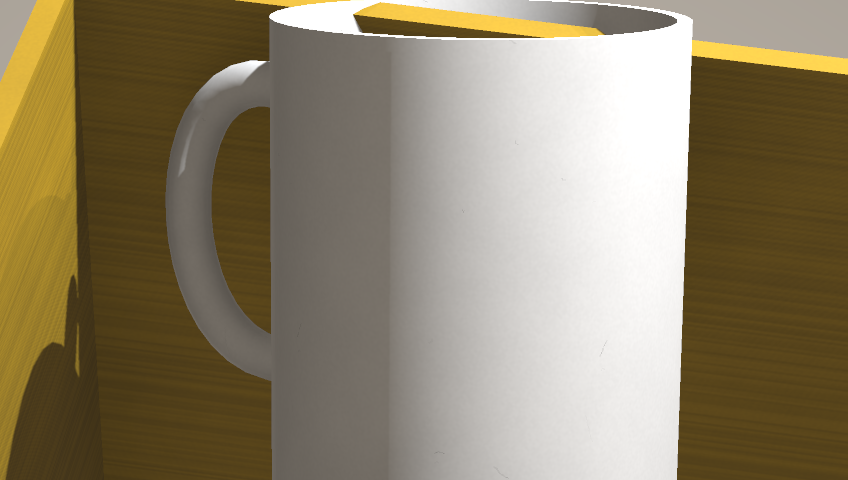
1. What distance separates the mug at <457, 243> from the camera? [m]
0.389m
2. Straight-line distance, the mug at <457, 243> to the spot at pixel <687, 349>? [m]
0.129m
3. Along the viewing direction, how far away is the spot at pixel <322, 136>? [m]
0.397m
4. Of the two, the spot at pixel <687, 349> and the spot at pixel <769, 3>, which one is farther back?
the spot at pixel <769, 3>
5. Which has the larger distance to the camera, the spot at pixel <158, 359> or the spot at pixel <512, 118>?
the spot at pixel <158, 359>
6. How far is the spot at pixel <512, 118> to the spot at pixel <158, 359>? [m]
0.172m
